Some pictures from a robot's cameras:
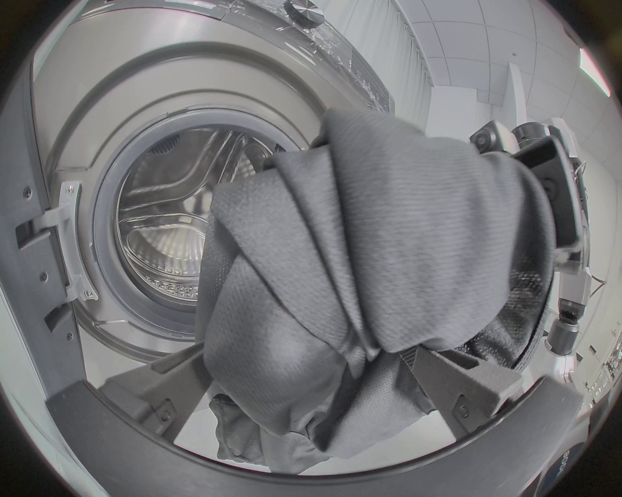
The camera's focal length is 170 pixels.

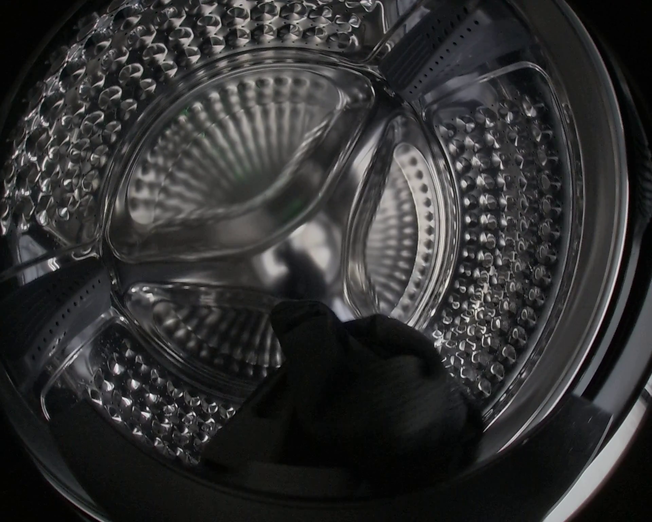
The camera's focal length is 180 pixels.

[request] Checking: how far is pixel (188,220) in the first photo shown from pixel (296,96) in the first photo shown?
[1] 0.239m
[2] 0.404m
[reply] 2
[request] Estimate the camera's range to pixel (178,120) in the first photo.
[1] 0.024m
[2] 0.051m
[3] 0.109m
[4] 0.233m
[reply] 3
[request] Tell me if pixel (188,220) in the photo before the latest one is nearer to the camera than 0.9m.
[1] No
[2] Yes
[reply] 2
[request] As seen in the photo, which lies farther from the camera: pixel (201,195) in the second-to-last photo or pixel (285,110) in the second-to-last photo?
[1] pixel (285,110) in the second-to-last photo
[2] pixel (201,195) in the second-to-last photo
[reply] 2
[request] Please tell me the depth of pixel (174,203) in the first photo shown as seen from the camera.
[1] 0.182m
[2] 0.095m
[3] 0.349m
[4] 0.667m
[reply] 3
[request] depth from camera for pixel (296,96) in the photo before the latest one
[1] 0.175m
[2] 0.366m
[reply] 1
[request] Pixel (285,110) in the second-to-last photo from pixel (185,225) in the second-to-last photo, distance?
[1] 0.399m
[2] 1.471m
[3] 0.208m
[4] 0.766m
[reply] 1
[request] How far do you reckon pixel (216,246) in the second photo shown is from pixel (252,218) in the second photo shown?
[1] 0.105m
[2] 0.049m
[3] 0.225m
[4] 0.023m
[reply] 2
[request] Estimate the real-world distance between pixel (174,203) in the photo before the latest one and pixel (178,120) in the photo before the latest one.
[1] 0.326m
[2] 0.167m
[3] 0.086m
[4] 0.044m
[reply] 1
